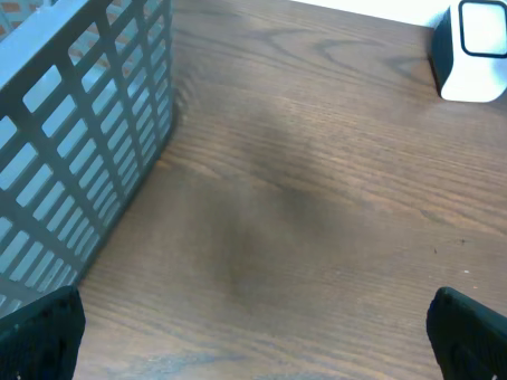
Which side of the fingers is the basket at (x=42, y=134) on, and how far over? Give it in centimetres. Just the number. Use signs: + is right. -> -11.3
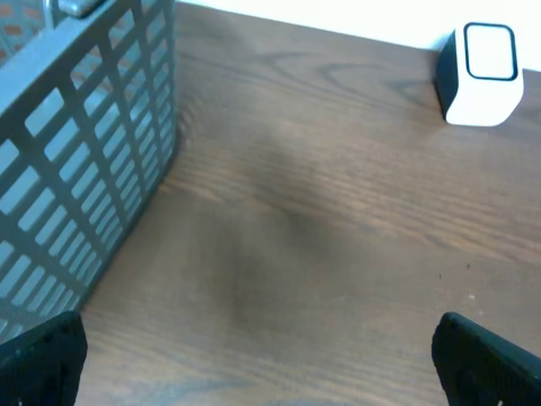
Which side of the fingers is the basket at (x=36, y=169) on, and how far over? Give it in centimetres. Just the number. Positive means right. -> -11.6
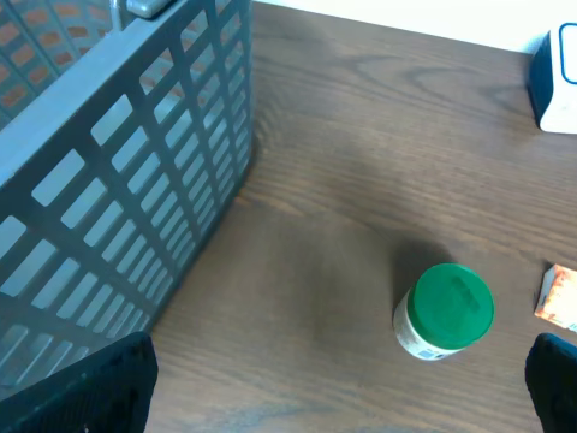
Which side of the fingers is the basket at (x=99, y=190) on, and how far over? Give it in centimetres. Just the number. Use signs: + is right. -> -11.8
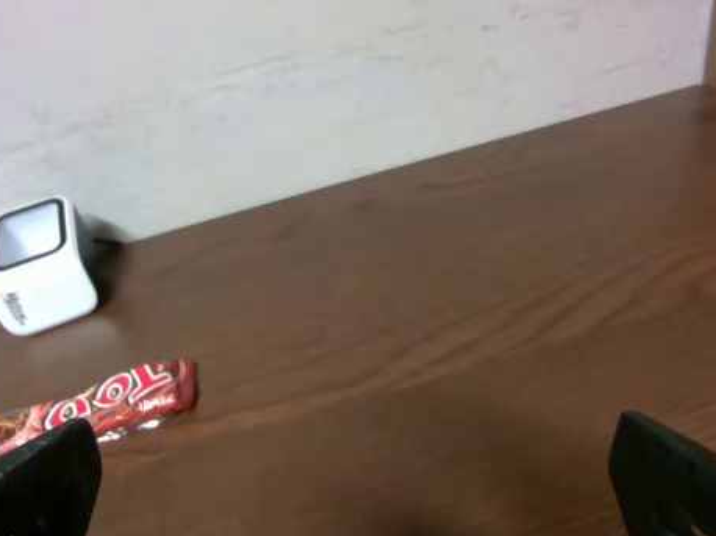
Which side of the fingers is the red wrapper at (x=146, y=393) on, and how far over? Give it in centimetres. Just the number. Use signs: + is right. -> -13.7
